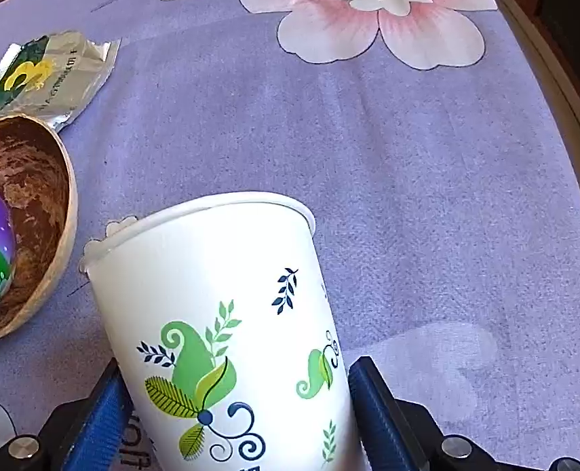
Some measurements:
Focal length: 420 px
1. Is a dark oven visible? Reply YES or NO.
NO
2. Who's farther from the camera here, the surface at column 197, row 7 or the surface at column 500, row 134? Reply in plain English.
The surface at column 197, row 7 is deeper.
3. What depth does the camera see the white paper cup seen at column 241, row 368 at? Reply in plain English. It may not be in the frame, in which case answer "none".
8.6 centimeters or so.
